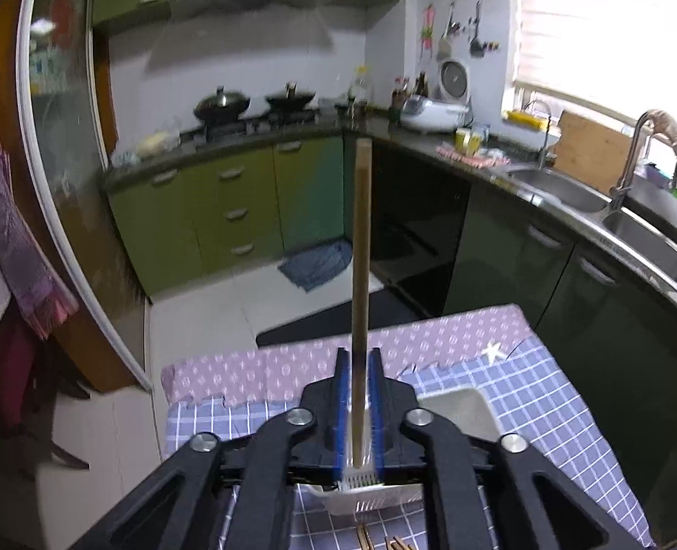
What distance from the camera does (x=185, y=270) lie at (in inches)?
62.18

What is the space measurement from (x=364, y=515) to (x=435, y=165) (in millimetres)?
1058

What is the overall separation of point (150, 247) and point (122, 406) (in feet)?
2.681

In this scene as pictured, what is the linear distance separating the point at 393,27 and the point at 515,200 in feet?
5.118

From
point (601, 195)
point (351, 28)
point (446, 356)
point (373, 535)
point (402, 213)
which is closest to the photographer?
point (373, 535)

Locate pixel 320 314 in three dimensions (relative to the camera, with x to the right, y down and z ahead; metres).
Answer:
(-0.091, 0.201, 1.536)

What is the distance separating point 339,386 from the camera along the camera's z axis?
0.096m

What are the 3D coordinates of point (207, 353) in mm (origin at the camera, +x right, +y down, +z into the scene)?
(-632, 367, 1331)

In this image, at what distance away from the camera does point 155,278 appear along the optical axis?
150.8cm

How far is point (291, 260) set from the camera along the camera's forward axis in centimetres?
187.9

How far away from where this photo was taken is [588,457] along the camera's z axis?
25.4 centimetres

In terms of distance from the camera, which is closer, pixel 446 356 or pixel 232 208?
pixel 446 356

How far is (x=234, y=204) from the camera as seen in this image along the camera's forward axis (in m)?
1.502

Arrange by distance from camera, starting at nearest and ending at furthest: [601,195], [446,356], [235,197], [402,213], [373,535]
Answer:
1. [373,535]
2. [446,356]
3. [601,195]
4. [402,213]
5. [235,197]

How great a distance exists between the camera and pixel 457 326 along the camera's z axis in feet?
1.552

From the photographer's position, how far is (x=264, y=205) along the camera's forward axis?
1.590 meters

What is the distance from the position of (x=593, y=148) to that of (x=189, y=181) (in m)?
1.807

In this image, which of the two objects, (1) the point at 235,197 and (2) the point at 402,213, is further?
(1) the point at 235,197

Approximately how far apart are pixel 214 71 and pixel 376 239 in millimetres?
1455

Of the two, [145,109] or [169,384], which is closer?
[169,384]

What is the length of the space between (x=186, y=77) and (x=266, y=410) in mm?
1912

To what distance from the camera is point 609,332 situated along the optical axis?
55.8cm

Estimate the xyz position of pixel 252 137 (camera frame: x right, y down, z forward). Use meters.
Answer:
(-0.429, -0.675, 1.359)
